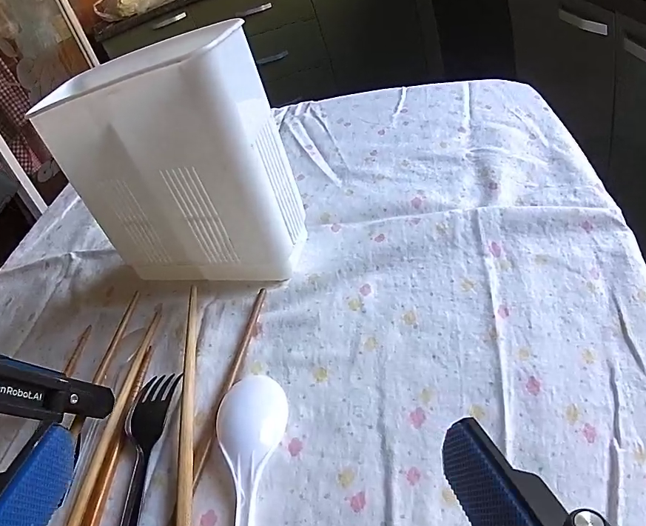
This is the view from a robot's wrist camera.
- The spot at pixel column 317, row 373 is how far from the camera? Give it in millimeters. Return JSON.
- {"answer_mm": 239}
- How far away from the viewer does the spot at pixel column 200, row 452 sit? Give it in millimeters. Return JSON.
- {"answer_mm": 215}
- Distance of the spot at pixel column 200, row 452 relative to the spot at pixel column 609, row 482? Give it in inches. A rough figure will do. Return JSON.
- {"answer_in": 8}
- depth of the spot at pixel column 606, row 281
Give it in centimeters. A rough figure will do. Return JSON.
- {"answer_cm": 24}
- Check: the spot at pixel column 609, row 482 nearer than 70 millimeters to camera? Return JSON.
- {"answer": false}
